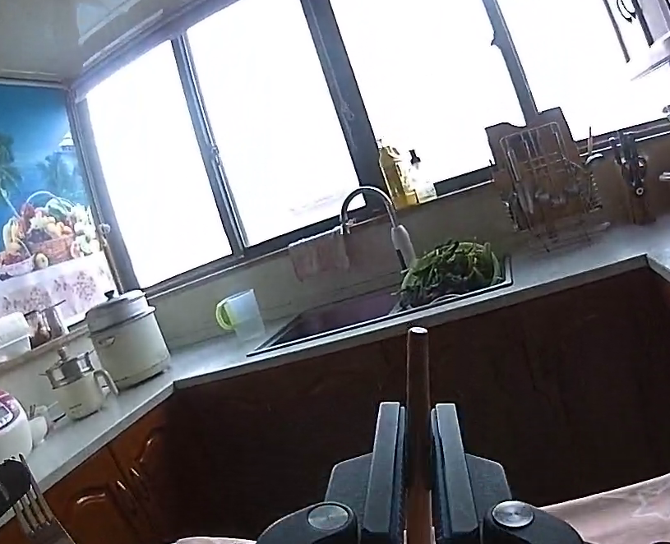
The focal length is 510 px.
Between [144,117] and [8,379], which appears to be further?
[144,117]

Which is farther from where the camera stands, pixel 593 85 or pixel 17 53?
pixel 17 53

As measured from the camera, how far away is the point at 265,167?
2134 millimetres

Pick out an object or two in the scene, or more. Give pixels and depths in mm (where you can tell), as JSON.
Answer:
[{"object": "fork", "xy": [41, 516], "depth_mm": 202}, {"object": "wooden chopstick", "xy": [419, 512]}]

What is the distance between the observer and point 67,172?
219.7cm

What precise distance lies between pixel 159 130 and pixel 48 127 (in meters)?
0.584

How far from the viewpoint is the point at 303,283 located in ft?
6.319

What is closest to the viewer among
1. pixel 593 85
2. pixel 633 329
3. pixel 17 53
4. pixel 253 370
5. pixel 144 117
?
pixel 633 329

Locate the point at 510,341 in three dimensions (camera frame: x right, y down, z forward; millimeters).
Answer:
(430, 171, 1184)

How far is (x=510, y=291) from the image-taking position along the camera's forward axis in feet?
3.835

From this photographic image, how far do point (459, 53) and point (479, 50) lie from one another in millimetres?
81

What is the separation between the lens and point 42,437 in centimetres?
128.7

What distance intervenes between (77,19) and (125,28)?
324 mm

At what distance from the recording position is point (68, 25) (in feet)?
5.933

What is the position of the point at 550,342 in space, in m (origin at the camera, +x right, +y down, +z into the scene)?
(0.523, 0.172, 1.150)

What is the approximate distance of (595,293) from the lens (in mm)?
1090

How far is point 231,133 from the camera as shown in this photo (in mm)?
2154

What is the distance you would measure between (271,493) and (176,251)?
4.200 ft
